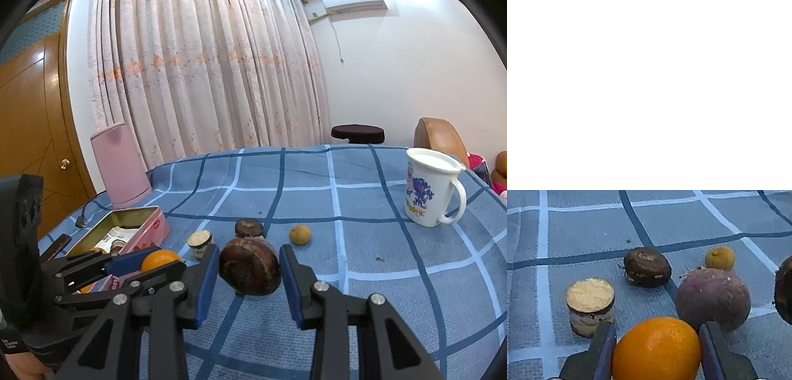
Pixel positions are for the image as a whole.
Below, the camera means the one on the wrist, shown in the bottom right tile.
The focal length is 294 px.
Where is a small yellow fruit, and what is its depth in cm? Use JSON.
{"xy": [719, 259], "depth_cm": 25.4}
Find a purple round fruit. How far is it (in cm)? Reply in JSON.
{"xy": [713, 299], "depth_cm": 17.5}
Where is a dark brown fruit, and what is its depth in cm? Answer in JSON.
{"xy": [647, 267], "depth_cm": 23.0}
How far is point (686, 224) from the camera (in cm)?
33.5
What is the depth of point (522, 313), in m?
0.203
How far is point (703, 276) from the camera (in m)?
0.186
